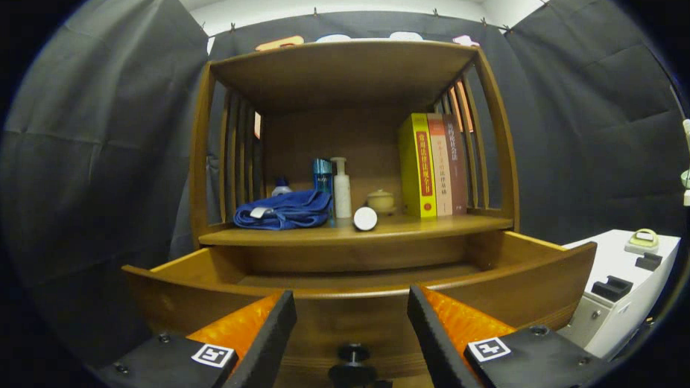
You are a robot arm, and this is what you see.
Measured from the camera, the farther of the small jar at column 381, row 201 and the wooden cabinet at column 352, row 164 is the wooden cabinet.
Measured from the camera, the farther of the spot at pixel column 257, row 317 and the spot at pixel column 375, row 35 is the spot at pixel column 375, row 35.
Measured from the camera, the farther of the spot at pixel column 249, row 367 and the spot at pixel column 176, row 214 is the spot at pixel column 176, row 214.
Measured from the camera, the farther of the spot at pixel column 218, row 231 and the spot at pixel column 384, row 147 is the spot at pixel column 384, row 147.
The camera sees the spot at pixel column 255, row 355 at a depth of 2.9 inches.
